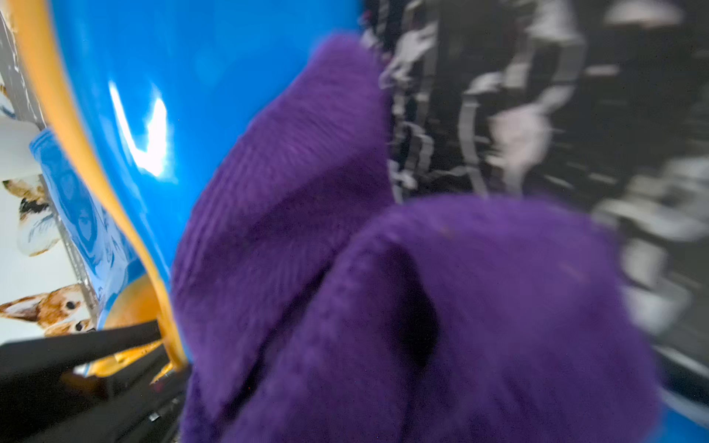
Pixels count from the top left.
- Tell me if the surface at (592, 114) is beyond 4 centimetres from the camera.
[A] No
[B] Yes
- B
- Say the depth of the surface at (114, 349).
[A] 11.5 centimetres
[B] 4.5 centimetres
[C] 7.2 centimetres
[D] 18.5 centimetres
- A
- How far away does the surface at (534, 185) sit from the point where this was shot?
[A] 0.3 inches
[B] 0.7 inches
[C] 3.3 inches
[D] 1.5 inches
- C
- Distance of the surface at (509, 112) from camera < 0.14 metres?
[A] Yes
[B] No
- A
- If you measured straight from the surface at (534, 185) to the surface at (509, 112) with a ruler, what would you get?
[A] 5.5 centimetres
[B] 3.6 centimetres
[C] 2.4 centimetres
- C
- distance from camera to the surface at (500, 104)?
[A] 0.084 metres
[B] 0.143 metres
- A
